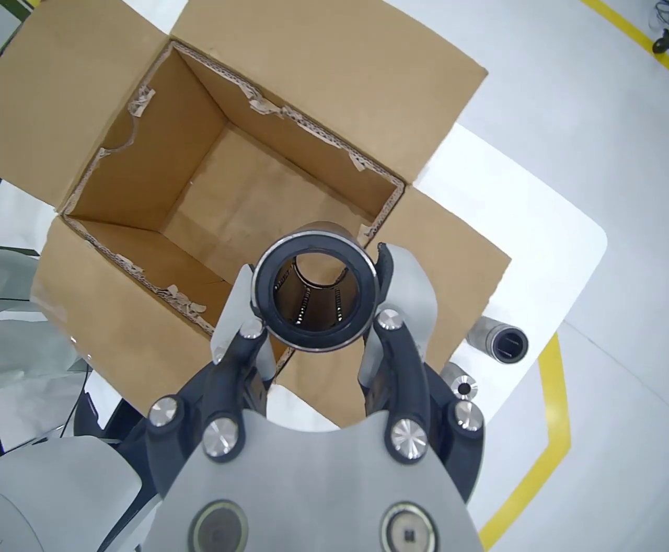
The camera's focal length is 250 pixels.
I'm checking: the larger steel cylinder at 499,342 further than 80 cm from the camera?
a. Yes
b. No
b. No
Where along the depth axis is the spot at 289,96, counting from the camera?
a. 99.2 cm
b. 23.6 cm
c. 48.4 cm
b. 23.6 cm
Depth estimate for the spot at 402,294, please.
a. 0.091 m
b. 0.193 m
a. 0.091 m
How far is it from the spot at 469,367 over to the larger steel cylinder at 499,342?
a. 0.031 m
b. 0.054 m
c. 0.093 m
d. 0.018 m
c. 0.093 m
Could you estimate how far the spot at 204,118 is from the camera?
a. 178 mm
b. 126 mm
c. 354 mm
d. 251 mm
c. 354 mm
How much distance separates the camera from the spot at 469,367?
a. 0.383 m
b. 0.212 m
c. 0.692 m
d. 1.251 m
a. 0.383 m
